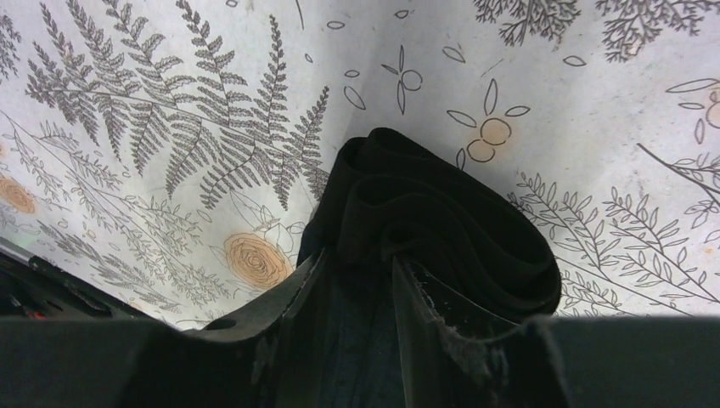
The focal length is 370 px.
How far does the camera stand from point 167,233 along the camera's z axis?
0.670ft

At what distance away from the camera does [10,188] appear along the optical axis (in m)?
0.230

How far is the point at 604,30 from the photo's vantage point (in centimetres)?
9.5

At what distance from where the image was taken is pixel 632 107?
0.103 meters

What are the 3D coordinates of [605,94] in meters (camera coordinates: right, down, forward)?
(0.069, -0.032, 0.103)

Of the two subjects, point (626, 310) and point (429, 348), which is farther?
point (626, 310)

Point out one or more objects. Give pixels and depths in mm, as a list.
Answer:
- underwear (450,212): 121 mm
- floral tablecloth (170,127): 161 mm

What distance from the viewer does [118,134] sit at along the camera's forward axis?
0.173 m

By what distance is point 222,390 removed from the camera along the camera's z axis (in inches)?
2.00

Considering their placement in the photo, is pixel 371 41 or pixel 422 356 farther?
pixel 371 41

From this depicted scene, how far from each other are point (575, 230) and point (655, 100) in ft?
0.156

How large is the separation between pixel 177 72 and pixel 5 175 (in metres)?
0.170

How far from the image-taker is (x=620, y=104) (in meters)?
0.103

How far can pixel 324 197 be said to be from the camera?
13.9 cm

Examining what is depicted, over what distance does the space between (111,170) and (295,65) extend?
12.8 centimetres

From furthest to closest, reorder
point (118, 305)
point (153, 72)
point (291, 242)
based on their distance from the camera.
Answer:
point (118, 305), point (291, 242), point (153, 72)

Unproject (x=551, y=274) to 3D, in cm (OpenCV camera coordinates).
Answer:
(6.4, 2.2, 12.5)
